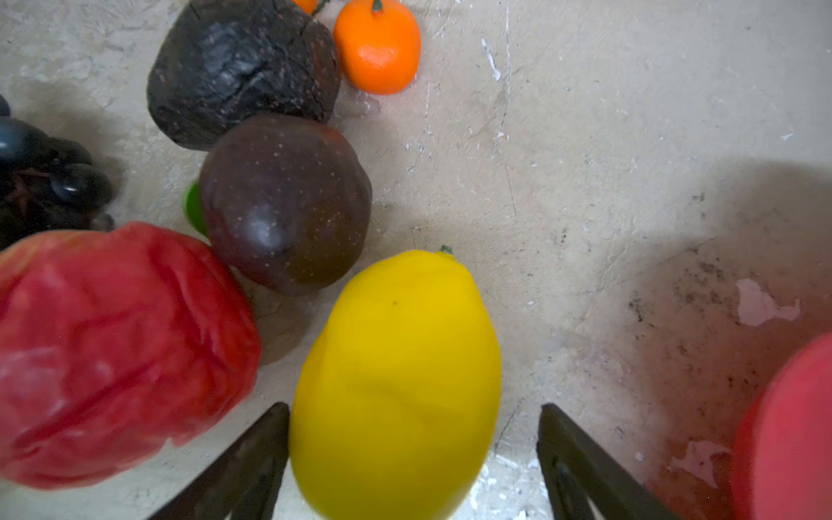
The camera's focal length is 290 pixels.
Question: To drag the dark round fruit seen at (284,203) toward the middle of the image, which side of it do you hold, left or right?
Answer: Right

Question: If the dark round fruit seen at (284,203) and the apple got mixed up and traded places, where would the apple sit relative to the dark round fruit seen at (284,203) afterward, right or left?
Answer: Right

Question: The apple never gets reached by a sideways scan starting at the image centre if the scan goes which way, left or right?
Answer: Right

